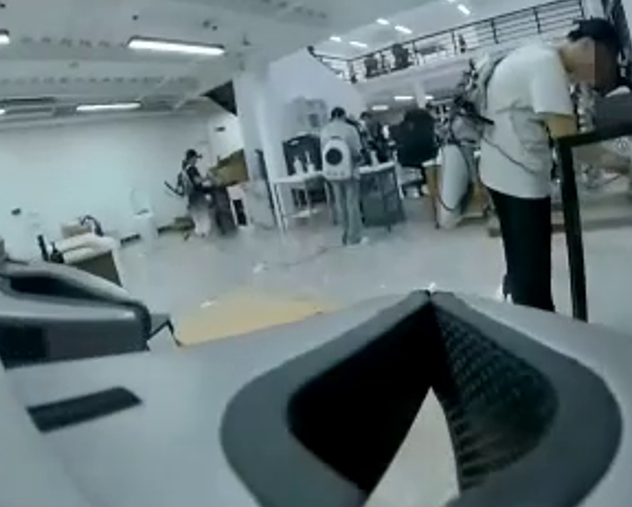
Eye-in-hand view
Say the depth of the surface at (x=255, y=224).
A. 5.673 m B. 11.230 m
A. 5.673 m
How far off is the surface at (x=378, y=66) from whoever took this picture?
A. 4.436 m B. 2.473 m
A. 4.436 m
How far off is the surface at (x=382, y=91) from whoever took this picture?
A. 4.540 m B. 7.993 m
A. 4.540 m
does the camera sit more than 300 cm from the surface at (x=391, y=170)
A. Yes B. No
A. Yes
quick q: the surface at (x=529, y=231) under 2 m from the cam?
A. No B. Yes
B. Yes
